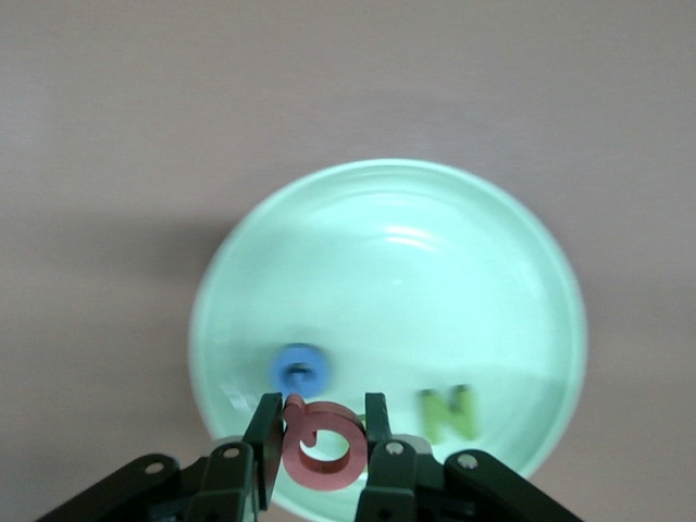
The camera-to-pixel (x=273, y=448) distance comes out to 14 cm.
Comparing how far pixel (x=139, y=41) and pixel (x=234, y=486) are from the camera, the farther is pixel (x=139, y=41).
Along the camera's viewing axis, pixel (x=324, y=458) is 18 cm out.
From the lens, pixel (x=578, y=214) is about 23 cm away.
